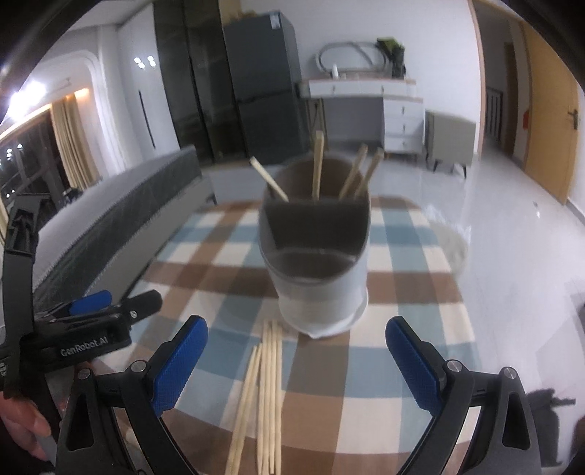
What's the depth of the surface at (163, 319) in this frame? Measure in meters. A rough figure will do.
~0.31 m

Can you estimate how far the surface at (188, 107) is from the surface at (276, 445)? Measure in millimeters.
~2422 mm

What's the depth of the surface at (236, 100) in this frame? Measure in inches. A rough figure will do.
~59 in

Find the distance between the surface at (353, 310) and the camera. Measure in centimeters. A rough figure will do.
~24 cm

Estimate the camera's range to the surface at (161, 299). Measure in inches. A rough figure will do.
~6 in

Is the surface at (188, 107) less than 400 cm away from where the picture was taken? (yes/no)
yes

